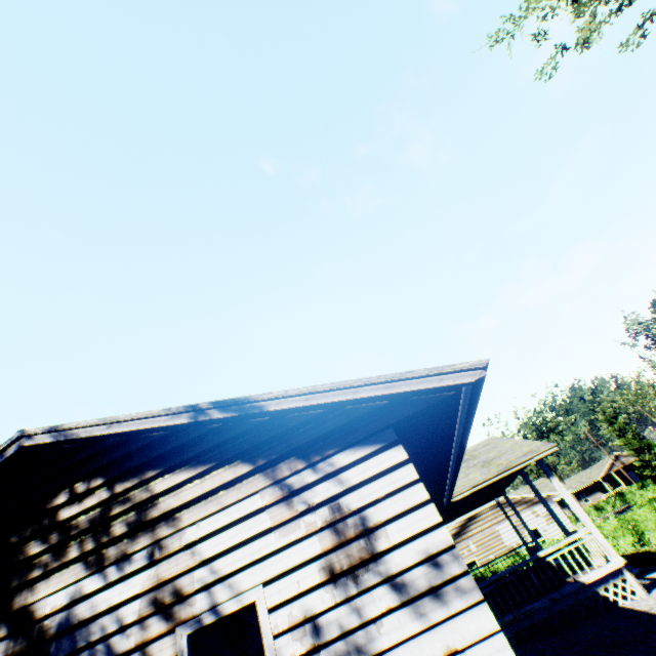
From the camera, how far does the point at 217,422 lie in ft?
16.0

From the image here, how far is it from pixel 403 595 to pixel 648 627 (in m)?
8.75

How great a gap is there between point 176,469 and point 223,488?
0.85 meters

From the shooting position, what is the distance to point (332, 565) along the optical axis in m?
3.56

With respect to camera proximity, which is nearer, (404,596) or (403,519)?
(404,596)

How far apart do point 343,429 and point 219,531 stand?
196cm

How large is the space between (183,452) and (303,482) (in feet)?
6.32

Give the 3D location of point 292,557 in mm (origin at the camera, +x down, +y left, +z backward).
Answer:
(2585, 399, -3701)

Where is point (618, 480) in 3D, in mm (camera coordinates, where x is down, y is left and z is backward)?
(26756, -51080, -57656)

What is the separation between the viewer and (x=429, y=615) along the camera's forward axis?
10.3 ft

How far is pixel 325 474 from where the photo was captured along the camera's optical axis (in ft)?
13.5

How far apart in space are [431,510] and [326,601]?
1.43m

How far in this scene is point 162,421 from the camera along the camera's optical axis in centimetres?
457

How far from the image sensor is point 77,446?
535 centimetres

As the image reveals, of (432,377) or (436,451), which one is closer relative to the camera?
(432,377)

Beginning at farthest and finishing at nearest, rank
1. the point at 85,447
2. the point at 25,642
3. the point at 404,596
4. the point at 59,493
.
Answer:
1. the point at 85,447
2. the point at 59,493
3. the point at 25,642
4. the point at 404,596

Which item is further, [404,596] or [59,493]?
[59,493]

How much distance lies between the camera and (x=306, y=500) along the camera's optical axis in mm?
4000

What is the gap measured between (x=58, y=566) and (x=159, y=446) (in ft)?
5.87

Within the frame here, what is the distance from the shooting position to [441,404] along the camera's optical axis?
4371mm

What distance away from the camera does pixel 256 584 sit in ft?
11.9

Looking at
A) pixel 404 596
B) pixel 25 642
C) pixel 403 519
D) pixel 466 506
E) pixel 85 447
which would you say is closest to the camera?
pixel 404 596

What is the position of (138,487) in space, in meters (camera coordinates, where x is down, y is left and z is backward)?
(2.27, 2.69, -4.66)
